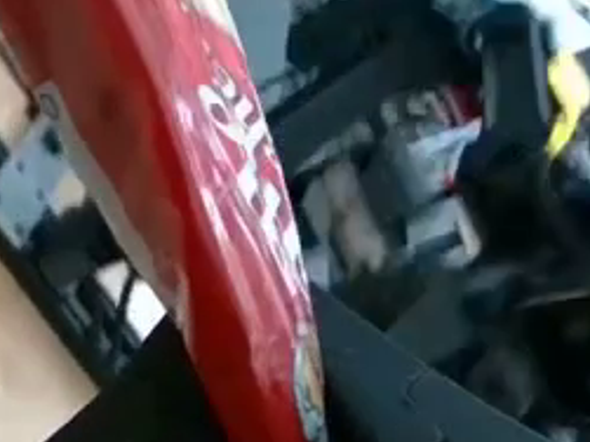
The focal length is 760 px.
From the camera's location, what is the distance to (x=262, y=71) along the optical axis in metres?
0.971

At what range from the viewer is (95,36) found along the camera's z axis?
6.3 cm

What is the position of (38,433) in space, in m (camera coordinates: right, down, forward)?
(-0.188, 0.156, 0.544)

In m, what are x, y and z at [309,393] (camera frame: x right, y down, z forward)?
(0.001, 0.016, 0.073)

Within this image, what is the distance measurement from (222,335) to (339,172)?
9.50 inches

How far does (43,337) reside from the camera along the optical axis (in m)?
0.588

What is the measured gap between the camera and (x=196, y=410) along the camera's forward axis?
6.6 centimetres

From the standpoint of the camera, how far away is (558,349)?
26.9 centimetres

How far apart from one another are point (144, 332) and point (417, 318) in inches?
19.73

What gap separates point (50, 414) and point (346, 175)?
371 mm

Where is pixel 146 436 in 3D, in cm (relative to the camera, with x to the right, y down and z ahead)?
(-1.2, 1.7, 6.1)

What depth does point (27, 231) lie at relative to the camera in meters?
0.581

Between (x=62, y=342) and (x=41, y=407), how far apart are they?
0.068 metres

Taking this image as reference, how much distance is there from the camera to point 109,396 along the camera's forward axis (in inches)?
2.64

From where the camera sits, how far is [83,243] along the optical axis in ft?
1.932

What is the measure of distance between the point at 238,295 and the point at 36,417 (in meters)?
0.535

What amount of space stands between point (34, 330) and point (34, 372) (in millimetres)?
35

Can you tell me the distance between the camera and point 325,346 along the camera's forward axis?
8.1 cm
